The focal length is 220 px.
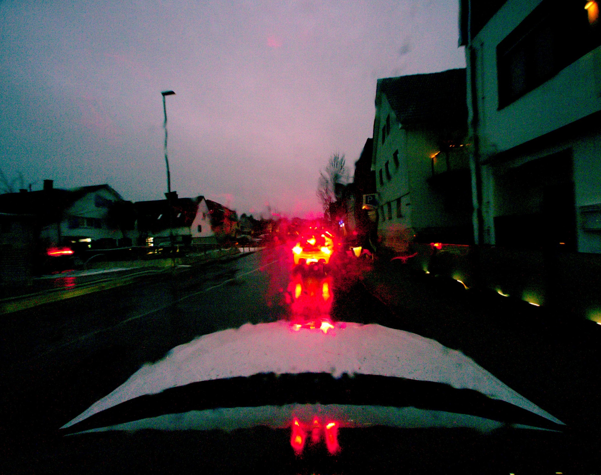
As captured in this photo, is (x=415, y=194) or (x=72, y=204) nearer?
(x=415, y=194)

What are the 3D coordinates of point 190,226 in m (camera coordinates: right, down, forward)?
(-19.47, -1.57, 38.44)

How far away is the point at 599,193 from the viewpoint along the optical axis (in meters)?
4.23

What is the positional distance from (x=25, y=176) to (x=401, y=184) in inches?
790

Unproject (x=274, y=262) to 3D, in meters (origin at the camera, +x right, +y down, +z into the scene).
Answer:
(-1.75, 1.51, 12.87)

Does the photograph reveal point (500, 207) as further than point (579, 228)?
Yes

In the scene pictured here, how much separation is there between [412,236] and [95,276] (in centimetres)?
1467

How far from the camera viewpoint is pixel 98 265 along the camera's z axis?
12.4 m

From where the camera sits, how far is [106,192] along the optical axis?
2510 centimetres

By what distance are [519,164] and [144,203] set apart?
52523 mm

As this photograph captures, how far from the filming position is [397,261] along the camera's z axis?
11.1 metres

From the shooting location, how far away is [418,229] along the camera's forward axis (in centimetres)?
1198

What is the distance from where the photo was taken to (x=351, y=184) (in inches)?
474

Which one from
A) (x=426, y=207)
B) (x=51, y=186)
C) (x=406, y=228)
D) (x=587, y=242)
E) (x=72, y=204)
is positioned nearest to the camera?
(x=587, y=242)

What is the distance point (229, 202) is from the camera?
99.2ft

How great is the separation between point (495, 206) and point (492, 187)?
53cm

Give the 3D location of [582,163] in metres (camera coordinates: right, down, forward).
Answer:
(5.50, -1.41, 4.45)

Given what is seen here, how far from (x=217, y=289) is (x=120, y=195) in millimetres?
28118

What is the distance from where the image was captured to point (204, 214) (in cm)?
4282

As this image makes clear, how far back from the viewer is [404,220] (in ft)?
43.7

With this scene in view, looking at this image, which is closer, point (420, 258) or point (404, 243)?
point (420, 258)

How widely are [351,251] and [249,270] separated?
6.15 m

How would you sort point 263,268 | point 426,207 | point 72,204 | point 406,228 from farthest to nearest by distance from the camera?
1. point 72,204
2. point 406,228
3. point 426,207
4. point 263,268
